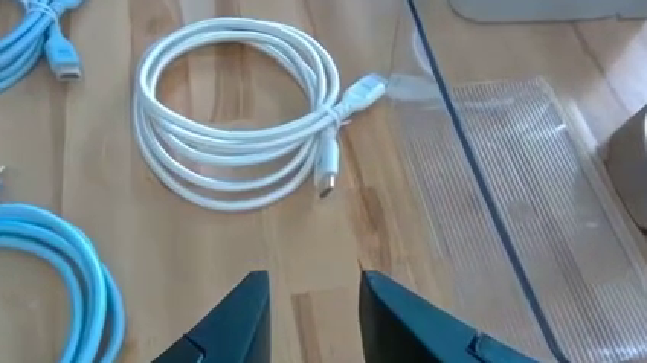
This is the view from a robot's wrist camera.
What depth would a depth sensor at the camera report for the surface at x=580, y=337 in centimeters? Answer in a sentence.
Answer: Seen from the camera, the surface at x=580, y=337 lies at a depth of 29.0 centimeters.
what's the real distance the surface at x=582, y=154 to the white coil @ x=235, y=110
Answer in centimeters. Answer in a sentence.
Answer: The distance from the surface at x=582, y=154 to the white coil @ x=235, y=110 is 23.9 centimeters.
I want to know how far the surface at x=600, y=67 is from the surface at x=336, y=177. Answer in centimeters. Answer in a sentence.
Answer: The actual distance between the surface at x=600, y=67 and the surface at x=336, y=177 is close to 23.4 centimeters.
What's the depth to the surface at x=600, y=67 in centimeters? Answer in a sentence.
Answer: Looking through the camera, the surface at x=600, y=67 is about 40.8 centimeters away.
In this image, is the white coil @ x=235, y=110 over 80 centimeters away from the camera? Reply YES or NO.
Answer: NO
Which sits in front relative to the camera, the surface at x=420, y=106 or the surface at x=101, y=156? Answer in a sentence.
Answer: In the depth comparison of the surface at x=420, y=106 and the surface at x=101, y=156, the closer one is the surface at x=101, y=156.
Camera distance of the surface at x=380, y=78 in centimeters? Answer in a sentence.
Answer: Relative to the camera, the surface at x=380, y=78 sits at a depth of 36.2 centimeters.
